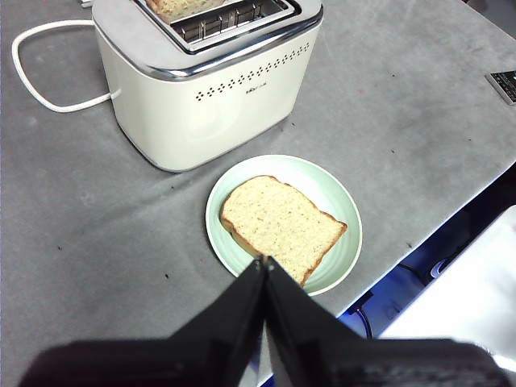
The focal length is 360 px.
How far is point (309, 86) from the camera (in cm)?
62.8
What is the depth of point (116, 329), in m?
0.388
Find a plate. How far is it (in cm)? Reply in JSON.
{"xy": [243, 168], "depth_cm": 50.0}
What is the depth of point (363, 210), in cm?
51.4
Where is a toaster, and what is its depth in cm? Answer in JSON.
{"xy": [209, 105], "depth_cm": 39.8}
